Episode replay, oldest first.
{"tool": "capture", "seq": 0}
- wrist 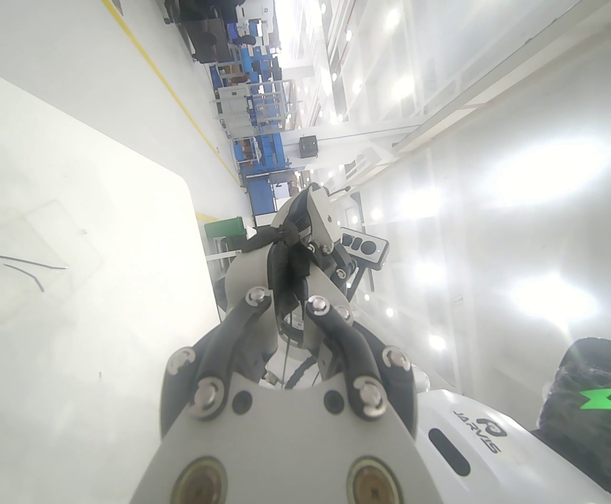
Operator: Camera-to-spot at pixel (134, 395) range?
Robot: about 34.8 cm
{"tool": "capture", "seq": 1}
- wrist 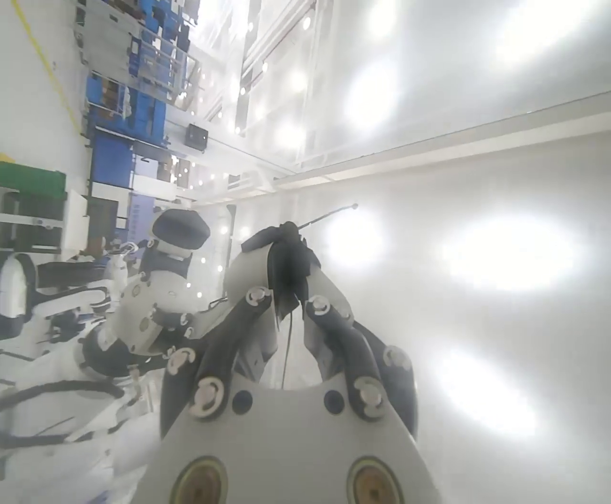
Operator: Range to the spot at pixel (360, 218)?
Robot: about 248.3 cm
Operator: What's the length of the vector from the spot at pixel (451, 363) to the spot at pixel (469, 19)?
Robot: about 278.8 cm
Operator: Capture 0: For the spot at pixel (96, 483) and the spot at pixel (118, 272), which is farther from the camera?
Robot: the spot at pixel (118, 272)
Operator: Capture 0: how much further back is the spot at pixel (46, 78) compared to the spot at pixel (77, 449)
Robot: about 77.2 cm
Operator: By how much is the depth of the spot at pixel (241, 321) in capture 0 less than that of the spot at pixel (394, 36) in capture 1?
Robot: 231.2 cm
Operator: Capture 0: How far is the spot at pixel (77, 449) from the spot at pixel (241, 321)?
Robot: about 35.3 cm
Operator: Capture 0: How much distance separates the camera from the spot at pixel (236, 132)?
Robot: about 517.1 cm
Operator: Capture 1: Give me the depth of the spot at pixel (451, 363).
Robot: about 165.8 cm
